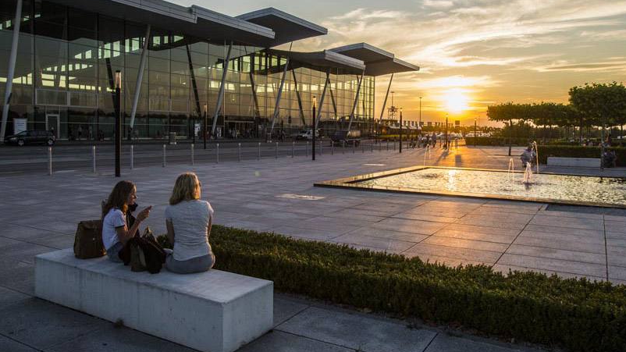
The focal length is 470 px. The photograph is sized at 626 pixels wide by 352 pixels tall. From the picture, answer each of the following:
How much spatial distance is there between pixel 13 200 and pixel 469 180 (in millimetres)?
15766

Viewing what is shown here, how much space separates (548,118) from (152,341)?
6684cm

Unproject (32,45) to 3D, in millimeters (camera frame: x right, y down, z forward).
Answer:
(-25918, -12068, 44028)

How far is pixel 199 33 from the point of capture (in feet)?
187

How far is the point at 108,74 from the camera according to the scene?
50.1m

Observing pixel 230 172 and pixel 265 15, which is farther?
pixel 265 15

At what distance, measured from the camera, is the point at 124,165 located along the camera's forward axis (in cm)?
2493

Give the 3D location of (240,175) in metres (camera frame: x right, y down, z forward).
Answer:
(-3.08, -0.04, 20.25)

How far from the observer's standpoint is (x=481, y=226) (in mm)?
9545

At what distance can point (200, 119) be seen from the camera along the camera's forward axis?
6043 cm

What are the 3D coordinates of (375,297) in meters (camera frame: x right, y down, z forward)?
(0.68, 1.30, 5.08)

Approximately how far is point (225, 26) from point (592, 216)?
49581 millimetres

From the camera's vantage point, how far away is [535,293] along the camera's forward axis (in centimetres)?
460

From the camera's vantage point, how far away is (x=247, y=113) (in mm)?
67831

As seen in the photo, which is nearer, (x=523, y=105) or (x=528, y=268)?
(x=528, y=268)

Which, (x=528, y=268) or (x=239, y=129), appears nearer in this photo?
(x=528, y=268)

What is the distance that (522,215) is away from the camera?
423 inches

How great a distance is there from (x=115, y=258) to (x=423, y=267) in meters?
3.49

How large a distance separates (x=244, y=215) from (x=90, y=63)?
147 feet

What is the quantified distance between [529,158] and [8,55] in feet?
144

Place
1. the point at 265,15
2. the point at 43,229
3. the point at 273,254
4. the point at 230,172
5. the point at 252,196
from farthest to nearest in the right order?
the point at 265,15, the point at 230,172, the point at 252,196, the point at 43,229, the point at 273,254

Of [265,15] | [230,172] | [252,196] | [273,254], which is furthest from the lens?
[265,15]

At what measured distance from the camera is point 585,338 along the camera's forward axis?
13.5 feet
